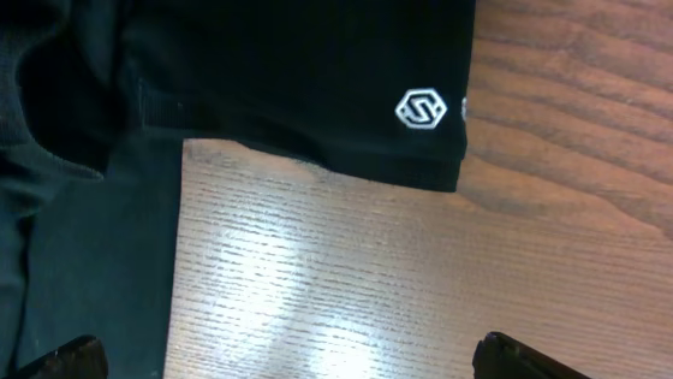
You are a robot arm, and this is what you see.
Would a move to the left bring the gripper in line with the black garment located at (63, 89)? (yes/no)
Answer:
yes
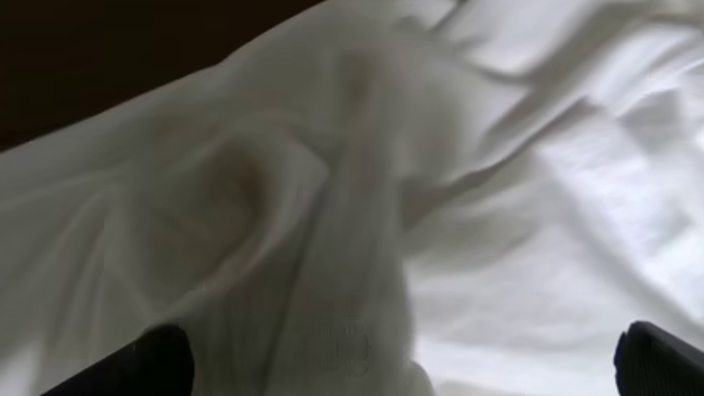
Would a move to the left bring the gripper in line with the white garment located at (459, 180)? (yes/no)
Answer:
no
